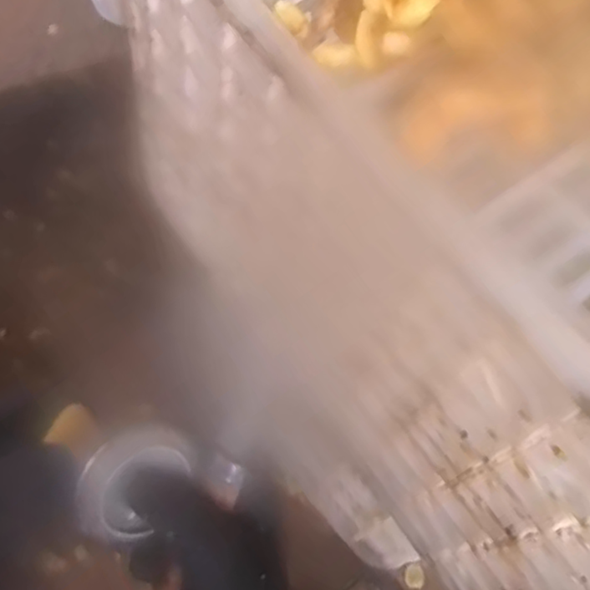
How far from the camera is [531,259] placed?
0.930 feet

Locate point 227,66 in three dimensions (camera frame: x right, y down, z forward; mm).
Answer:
(-39, -133, 369)

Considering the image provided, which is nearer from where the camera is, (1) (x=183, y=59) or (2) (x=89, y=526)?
(2) (x=89, y=526)

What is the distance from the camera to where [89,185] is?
36.39 inches

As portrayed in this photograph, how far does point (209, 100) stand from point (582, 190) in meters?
0.235

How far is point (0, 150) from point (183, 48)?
0.645 meters

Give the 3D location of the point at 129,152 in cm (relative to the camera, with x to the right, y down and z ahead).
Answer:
(-24.5, -21.1, 94.0)

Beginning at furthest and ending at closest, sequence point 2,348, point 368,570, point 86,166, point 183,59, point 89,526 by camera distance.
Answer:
point 86,166 → point 2,348 → point 368,570 → point 183,59 → point 89,526

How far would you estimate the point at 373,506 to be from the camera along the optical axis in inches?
31.07

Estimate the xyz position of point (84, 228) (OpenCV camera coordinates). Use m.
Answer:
(-0.299, -0.095, 0.911)

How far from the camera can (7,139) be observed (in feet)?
3.041

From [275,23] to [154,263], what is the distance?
0.641 meters

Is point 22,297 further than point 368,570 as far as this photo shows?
Yes

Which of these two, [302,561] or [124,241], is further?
[124,241]

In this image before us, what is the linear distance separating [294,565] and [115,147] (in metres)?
0.621

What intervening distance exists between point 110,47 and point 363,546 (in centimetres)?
67.8

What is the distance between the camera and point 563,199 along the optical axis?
0.958 feet

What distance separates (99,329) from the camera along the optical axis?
0.868 m

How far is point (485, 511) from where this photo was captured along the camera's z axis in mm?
402

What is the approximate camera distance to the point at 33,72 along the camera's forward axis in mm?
785

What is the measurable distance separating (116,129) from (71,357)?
34.7 centimetres

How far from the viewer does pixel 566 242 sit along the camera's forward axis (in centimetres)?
28.7

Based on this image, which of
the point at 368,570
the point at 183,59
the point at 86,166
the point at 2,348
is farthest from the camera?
the point at 86,166
